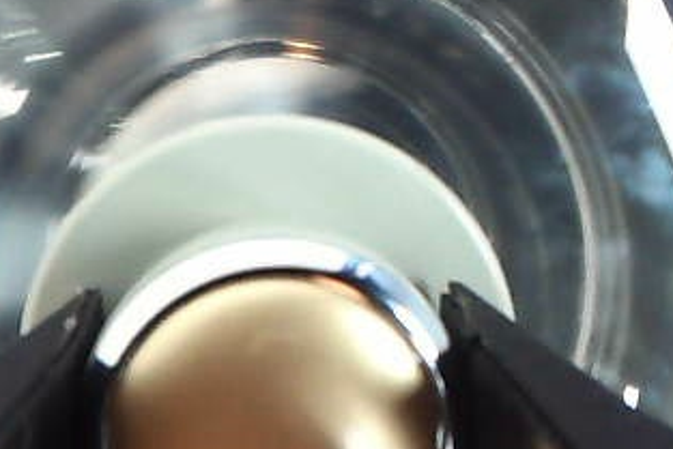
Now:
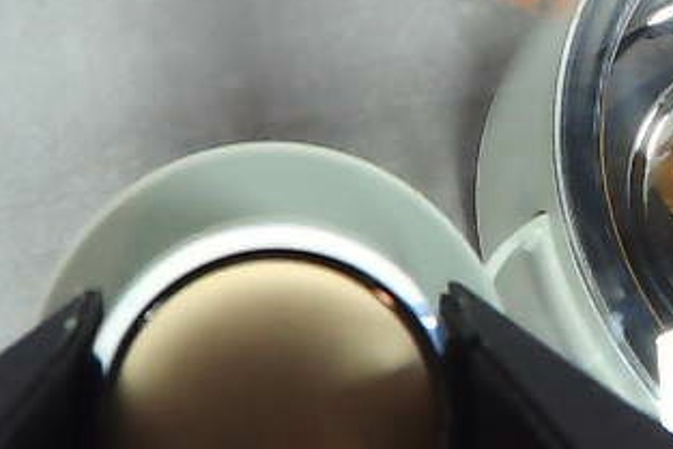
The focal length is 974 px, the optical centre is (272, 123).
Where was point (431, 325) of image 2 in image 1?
moved
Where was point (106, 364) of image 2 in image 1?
moved
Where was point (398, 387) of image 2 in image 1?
moved
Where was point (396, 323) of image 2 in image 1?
moved
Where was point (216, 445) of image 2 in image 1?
moved
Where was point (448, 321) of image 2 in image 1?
on the gripper
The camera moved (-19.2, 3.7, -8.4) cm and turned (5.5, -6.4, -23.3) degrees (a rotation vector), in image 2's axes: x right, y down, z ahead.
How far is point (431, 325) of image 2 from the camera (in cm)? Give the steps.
Match in image 1: it moved, so can't triangulate
Depth ≈ 10.9 cm
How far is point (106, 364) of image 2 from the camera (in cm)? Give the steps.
Match in image 1: it moved, so can't triangulate
Depth ≈ 11.0 cm
